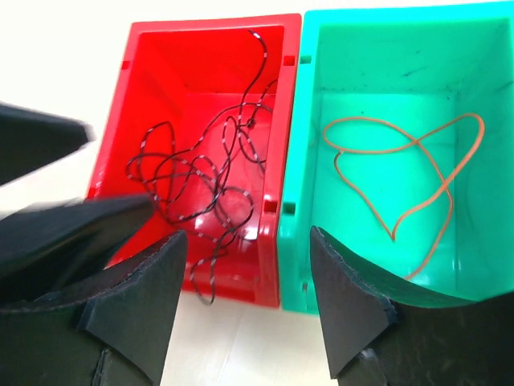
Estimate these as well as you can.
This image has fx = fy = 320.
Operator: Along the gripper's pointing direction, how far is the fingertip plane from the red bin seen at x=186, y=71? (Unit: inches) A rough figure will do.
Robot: 6 inches
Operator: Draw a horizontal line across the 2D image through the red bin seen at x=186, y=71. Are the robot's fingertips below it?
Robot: yes
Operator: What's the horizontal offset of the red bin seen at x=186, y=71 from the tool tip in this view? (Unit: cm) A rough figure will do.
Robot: 5 centimeters left
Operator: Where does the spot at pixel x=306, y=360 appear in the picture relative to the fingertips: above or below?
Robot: below
